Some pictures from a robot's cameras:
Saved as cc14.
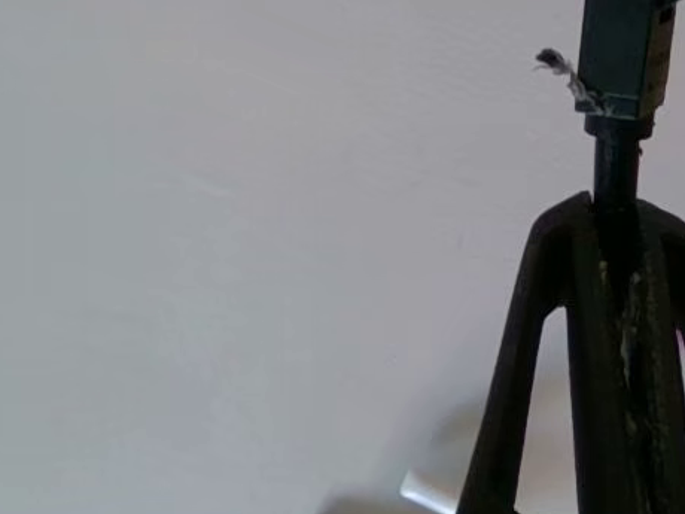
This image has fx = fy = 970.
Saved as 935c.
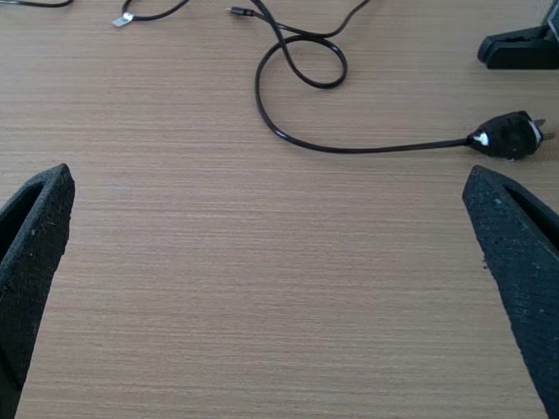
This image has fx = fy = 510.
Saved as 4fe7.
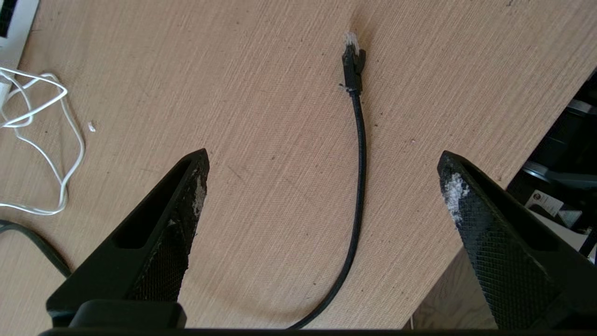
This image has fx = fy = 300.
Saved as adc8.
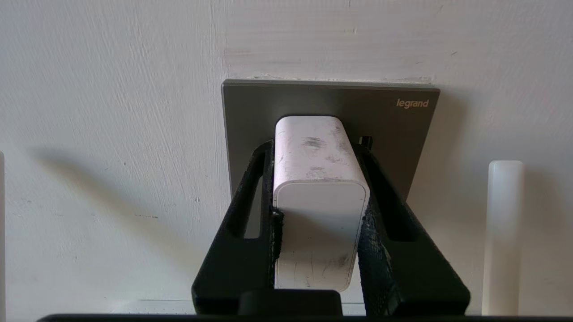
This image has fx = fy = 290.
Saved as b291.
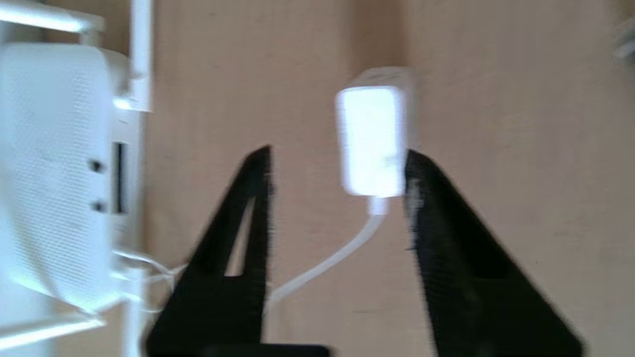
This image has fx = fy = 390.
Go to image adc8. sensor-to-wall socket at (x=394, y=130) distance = 12.7 cm
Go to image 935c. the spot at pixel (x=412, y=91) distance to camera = 39.4 cm
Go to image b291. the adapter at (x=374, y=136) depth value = 17.2 cm
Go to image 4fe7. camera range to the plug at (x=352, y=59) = 20.6 cm
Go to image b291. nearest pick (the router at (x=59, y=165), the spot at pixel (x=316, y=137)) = the spot at pixel (x=316, y=137)
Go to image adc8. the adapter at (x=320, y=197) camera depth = 9.0 cm
